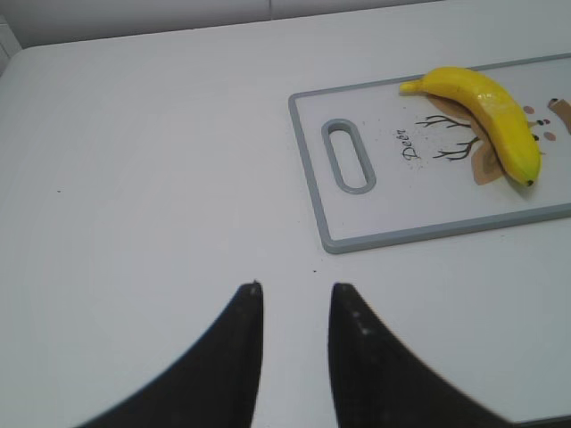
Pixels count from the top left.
**I wonder if the board located at column 308, row 134 is further away from the camera than the spot at pixel column 52, row 348. Yes or no?**
yes

**Can you tell how far the spot at pixel column 465, row 33 is from the camera? Report lengths in millimeters.**
597 millimeters

**Judging from the image, how far is the spot at pixel column 52, row 348 from the spot at pixel column 465, row 33? Report lengths in millimeters.**
601 millimeters

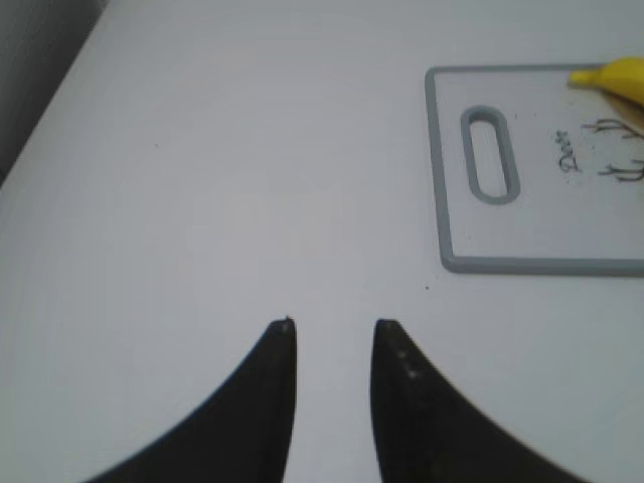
**I wonder if the spot at pixel column 282, row 121 is further away from the camera than the cutting board located at column 522, row 264. Yes or no?**
yes

**Can you tell how far the spot at pixel column 442, row 18 is from the camera? Report lengths in millimeters.**
554 millimeters

**Judging from the image, how far is the cutting board located at column 522, row 264 from the spot at pixel column 43, row 126? Report lengths in millimeters.**
473 millimeters

